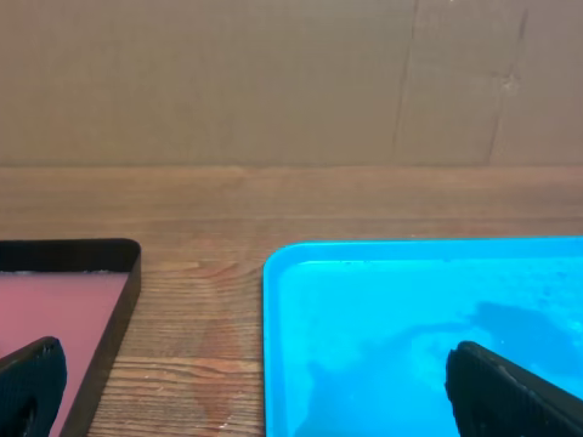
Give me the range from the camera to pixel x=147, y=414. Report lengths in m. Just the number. 0.252
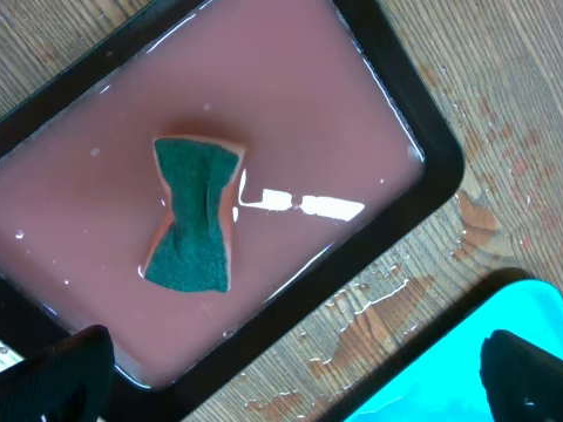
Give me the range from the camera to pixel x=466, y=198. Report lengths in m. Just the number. 0.286
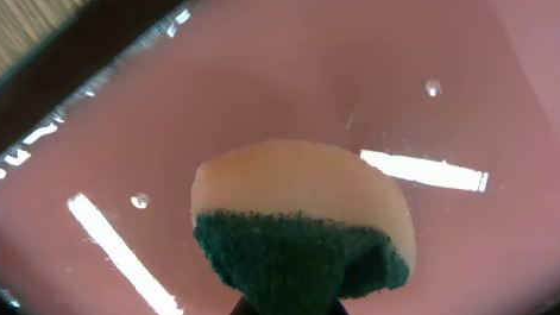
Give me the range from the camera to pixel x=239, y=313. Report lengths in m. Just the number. 0.072
